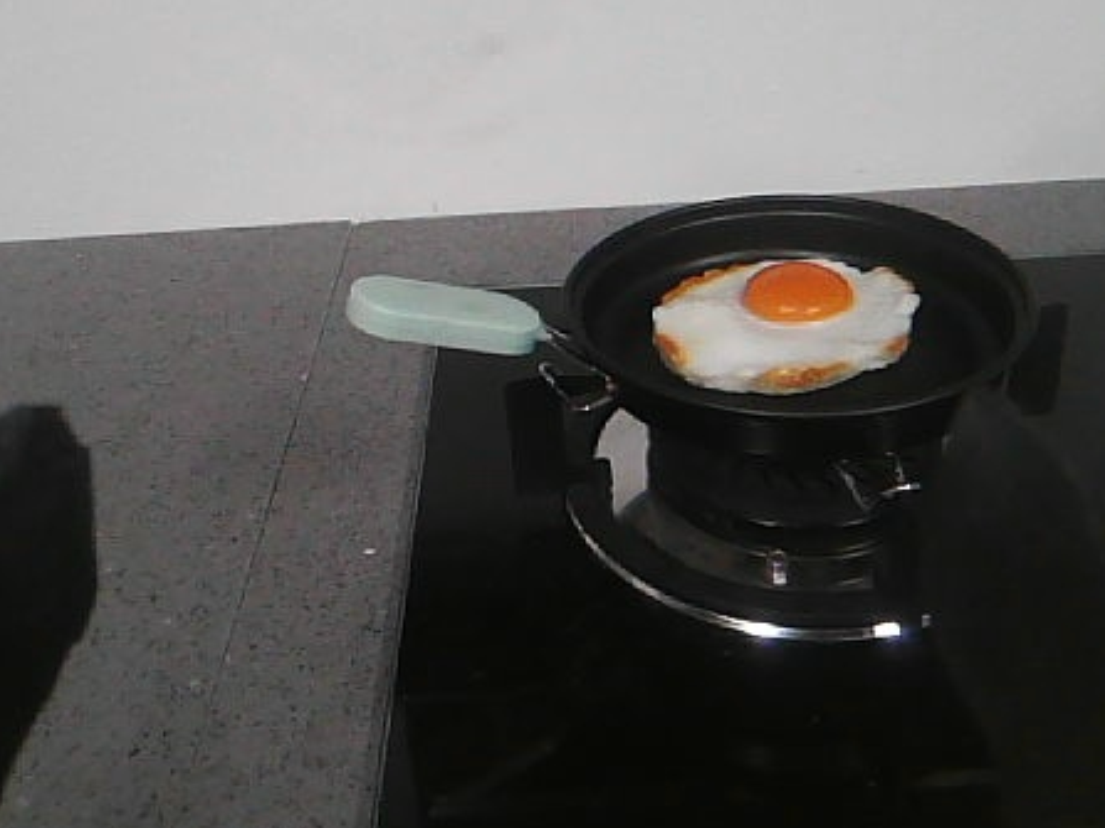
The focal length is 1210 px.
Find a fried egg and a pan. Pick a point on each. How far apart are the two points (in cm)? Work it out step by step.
Fried egg: pixel (774, 327), depth ≈ 44.5 cm
Pan: pixel (972, 329), depth ≈ 44.7 cm
Difference in the image plane ≈ 7.3 cm
Depth difference = 44.7 - 44.5 = 0.2 cm
Distance = sqrt(difference in the image plane^2 + depth difference^2) = sqrt(7.3^2 + 0.2^2) = 7.3 cm
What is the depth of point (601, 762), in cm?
36.6
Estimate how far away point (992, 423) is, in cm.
9.6
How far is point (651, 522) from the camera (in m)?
0.445
